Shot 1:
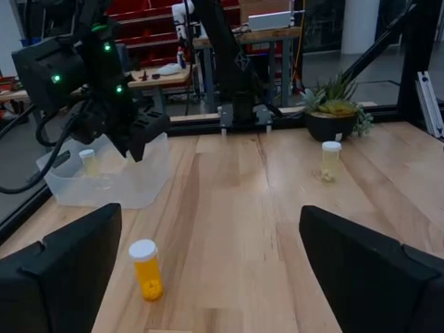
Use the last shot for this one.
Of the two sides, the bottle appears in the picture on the left.
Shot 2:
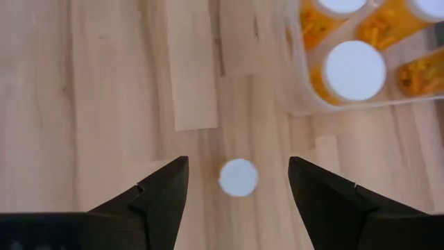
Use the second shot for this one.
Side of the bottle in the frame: right.
